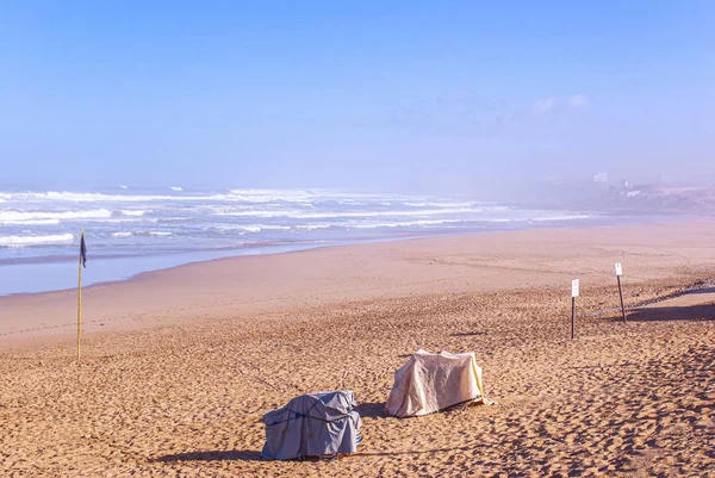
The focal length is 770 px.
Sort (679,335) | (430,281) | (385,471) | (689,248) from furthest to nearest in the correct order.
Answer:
1. (689,248)
2. (430,281)
3. (679,335)
4. (385,471)

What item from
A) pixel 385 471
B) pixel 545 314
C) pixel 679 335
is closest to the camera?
pixel 385 471

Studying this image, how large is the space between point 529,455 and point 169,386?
716 cm

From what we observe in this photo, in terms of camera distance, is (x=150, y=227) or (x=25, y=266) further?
(x=150, y=227)

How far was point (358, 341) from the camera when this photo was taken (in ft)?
55.5

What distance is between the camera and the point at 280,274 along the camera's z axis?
29.6m

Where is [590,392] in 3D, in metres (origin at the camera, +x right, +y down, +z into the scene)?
(3.38, 2.23, 11.20)

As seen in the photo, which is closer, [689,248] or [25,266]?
[25,266]

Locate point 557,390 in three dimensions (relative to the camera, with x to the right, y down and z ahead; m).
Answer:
(3.01, 2.28, 11.65)

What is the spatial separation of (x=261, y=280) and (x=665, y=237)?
1054 inches

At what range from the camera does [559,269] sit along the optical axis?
30.4 m

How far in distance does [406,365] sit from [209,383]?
4281mm

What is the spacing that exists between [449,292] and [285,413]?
52.6 ft

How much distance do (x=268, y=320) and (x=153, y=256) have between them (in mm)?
15591

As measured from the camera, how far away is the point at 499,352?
14.9 m

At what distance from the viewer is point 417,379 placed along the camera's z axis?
11070 millimetres

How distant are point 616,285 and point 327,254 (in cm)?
1465

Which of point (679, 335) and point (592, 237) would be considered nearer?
point (679, 335)

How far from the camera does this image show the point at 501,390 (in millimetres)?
12102

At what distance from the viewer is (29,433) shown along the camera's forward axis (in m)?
11.1

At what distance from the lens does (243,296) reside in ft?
81.6

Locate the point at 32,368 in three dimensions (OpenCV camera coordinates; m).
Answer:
(-6.46, 2.58, 15.38)

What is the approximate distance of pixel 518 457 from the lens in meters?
8.72
